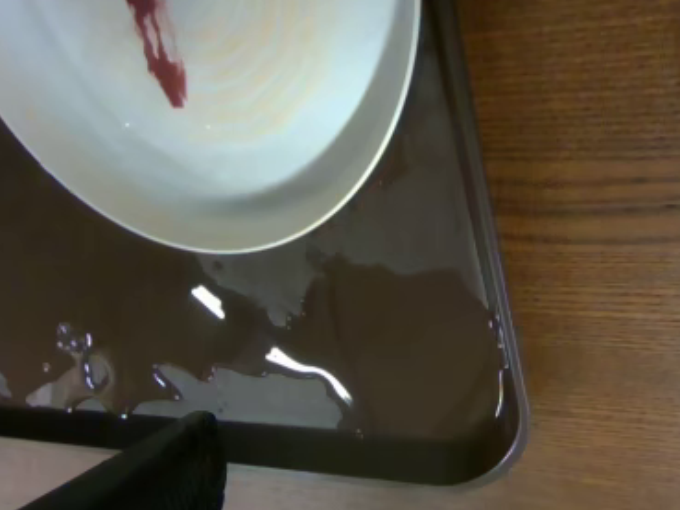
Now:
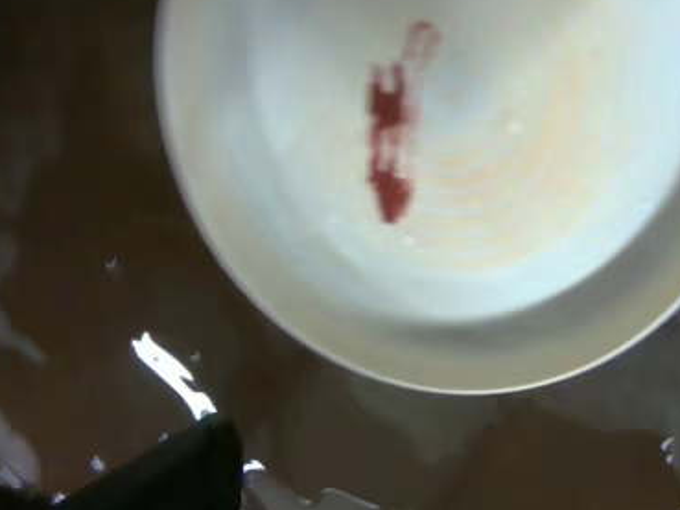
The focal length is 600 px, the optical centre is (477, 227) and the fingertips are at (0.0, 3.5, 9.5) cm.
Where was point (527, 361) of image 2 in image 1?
[314, 207]
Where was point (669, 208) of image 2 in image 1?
[392, 41]
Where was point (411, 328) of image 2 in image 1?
[229, 202]
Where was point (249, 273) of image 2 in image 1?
[78, 182]
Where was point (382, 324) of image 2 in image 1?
[205, 204]
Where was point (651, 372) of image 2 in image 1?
[431, 210]
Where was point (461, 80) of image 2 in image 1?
out of view
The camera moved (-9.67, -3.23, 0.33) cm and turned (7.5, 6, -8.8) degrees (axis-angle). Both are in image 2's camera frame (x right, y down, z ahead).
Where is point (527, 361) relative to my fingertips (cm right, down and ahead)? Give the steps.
Same point in image 1: (314, 207)
Lens distortion: small
Corrected for the turn = (314, 207) rotated by (-7.5, -6, 8.8) degrees = (243, 256)
Disparity in x = 243 - 527 = -284 px
Pixels from centre = 243 - 477 = -234 px
Depth = (focal length × move right - pixels from centre × move ahead) / disparity = (600 × (-9.67) - (-234) × 0.33) / (-284) = (-5802 - (-77.22)) / (-284) = -5724.78 / (-284) = 20.2 cm
Right of the camera = (x - centre x) × depth / focal length = (527 - 477) × 20.2 / 600 = 1.7 cm
Down from the camera = (y - centre y) × depth / focal length = (361 - 227) × 20.2 / 600 = 4.5 cm
From the fingertips = (right, down, depth) - fingertips = (1.7, 4.5, 20.2) - (0.0, 3.5, 9.5) = (1.7, 1.0, 10.7) cm
Between the fingers? no
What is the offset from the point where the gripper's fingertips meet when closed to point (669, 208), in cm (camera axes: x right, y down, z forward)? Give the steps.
Same point in image 1: (392, 41)
Lens distortion: small
Corrected for the turn = (392, 41) rotated by (-7.5, -6, 8.8) degrees = (354, 106)
Disparity in x = 354 - 669 = -315 px
Pixels from centre = 354 - 477 = -123 px
Depth = (focal length × move right - pixels from centre × move ahead) / disparity = (600 × (-9.67) - (-123) × 0.33) / (-315) = (-5802 - (-40.59)) / (-315) = -5761.41 / (-315) = 18.3 cm
Right of the camera = (x - centre x) × depth / focal length = (669 - 477) × 18.3 / 600 = 5.9 cm
Down from the camera = (y - centre y) × depth / focal length = (208 - 227) × 18.3 / 600 = -0.6 cm
From the fingertips = (right, down, depth) - fingertips = (5.9, -0.6, 18.3) - (0.0, 3.5, 9.5) = (5.9, -4.1, 8.8) cm
Between the fingers? no
